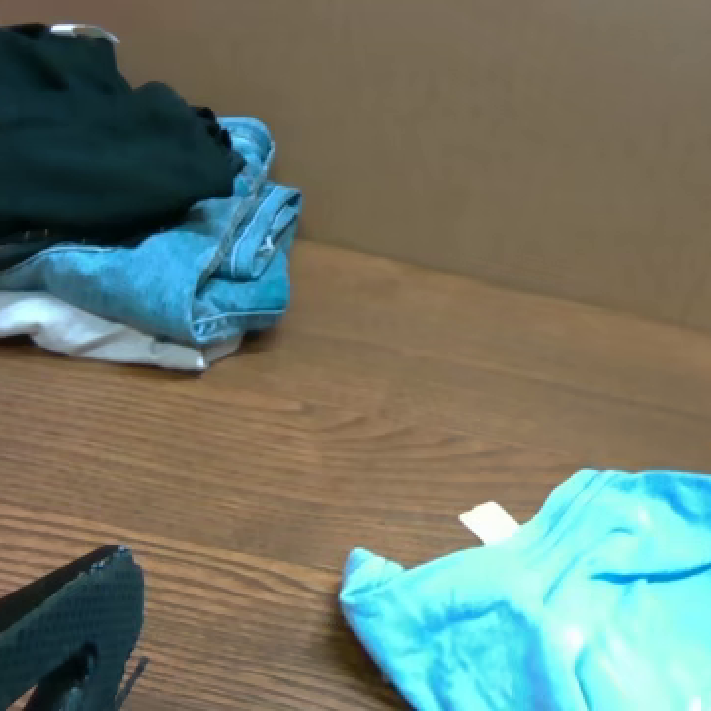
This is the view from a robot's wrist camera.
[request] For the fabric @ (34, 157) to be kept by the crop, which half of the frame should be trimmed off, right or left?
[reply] right
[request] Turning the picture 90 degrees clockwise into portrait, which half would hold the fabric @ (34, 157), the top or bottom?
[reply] top
